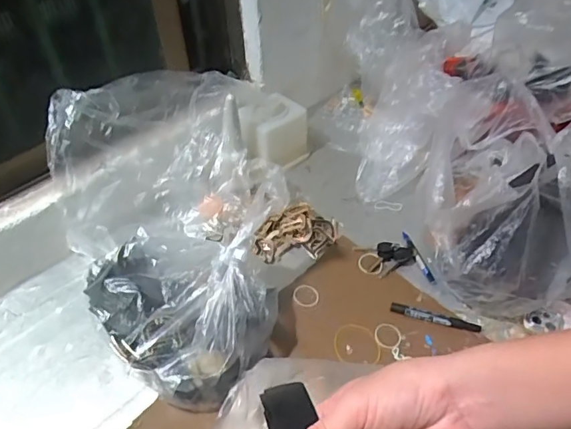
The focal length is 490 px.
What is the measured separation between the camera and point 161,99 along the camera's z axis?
85.0 centimetres

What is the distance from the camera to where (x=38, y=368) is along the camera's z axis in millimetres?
709

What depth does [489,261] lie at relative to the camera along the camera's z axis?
0.67m

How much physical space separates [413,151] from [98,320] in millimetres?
622

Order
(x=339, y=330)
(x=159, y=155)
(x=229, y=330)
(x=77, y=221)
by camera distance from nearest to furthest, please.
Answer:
1. (x=229, y=330)
2. (x=339, y=330)
3. (x=77, y=221)
4. (x=159, y=155)

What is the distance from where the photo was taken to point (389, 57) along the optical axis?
1.00 metres

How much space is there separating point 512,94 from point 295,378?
587mm

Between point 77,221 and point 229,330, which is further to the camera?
point 77,221

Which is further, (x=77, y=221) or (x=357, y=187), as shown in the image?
(x=357, y=187)

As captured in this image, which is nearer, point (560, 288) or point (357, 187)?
point (560, 288)

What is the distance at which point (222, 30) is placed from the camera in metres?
1.02

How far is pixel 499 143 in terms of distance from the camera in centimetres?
82.5

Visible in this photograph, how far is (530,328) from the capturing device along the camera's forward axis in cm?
72.7

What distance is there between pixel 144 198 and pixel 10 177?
0.25m

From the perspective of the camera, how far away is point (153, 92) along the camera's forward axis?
84.4 centimetres

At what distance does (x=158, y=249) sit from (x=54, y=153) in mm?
231

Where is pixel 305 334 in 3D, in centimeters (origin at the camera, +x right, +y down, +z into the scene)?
(3.0, 17.9, 73.4)

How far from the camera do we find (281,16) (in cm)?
104.8

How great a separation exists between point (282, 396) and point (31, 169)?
71.4 cm

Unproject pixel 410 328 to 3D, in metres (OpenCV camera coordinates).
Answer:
(0.187, 0.171, 0.735)

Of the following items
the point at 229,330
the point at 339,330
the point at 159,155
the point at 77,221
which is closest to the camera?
the point at 229,330

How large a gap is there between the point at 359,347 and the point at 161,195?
431 millimetres

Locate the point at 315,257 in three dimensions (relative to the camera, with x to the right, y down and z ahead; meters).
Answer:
(0.052, 0.074, 0.844)
